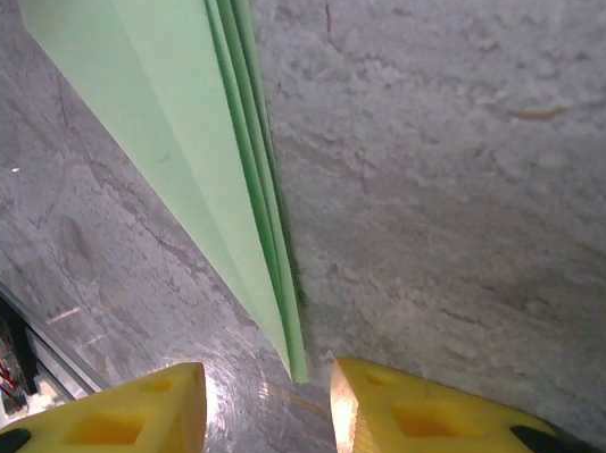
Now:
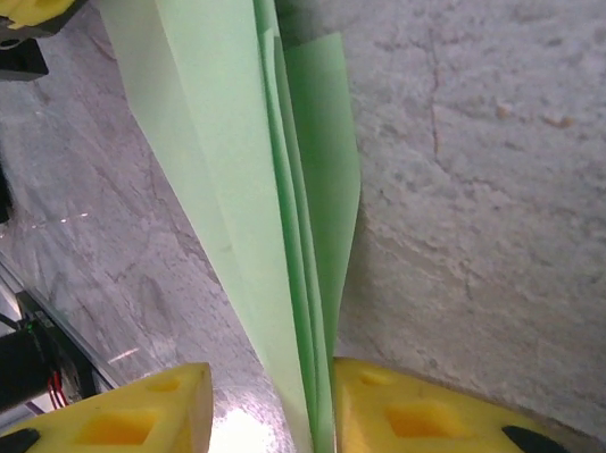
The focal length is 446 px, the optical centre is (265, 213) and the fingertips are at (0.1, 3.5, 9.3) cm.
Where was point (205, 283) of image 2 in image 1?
[120, 215]
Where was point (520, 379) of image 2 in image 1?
[413, 272]
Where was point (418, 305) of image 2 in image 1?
[318, 207]
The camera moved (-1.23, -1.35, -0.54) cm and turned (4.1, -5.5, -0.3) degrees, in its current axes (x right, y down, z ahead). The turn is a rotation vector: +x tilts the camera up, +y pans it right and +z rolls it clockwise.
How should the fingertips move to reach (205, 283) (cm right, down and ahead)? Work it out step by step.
Same point in image 1: (120, 215)
Lens distortion: small
Without the rotation = (120, 215) rotated by (-4.1, 5.5, 0.3) degrees = (166, 246)
Parallax in x = 166 - 205 = -39 px
Pixels from centre = 166 - 265 = -99 px
Depth = (focal length * move right - pixels from centre * move ahead) / parallax = (446 * (-1.23) - (-99) * (-0.54)) / (-39) = (-548.58 - 53.46) / (-39) = -602.04 / (-39) = 15.4 cm
Right of the camera = (x - centre x) * depth / focal length = (205 - 265) * 15.4 / 446 = -2.1 cm
Down from the camera = (y - centre y) * depth / focal length = (283 - 213) * 15.4 / 446 = 2.4 cm
Offset = (right, down, depth) - fingertips = (-2.1, 2.4, 15.4) - (0.1, 3.5, 9.3) = (-2.2, -1.1, 6.1) cm
Between the fingers? no
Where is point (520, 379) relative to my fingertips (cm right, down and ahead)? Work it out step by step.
Same point in image 1: (413, 272)
Lens distortion: small
Without the rotation = (413, 272) rotated by (-4.1, 5.5, 0.3) degrees = (464, 309)
Parallax in y = 309 - 379 = -70 px
Pixels from centre = 309 - 213 = 96 px
Depth = (focal length * move down - pixels from centre * move ahead) / parallax = (446 * (-1.35) - 96 * (-0.54)) / (-70) = (-602.1 - (-51.84)) / (-70) = -550.26 / (-70) = 7.9 cm
Right of the camera = (x - centre x) * depth / focal length = (520 - 265) * 7.9 / 446 = 4.5 cm
Down from the camera = (y - centre y) * depth / focal length = (379 - 213) * 7.9 / 446 = 2.9 cm
Offset = (right, down, depth) - fingertips = (4.5, 2.9, 7.9) - (0.1, 3.5, 9.3) = (4.4, -0.6, -1.4) cm
Between the fingers? maybe
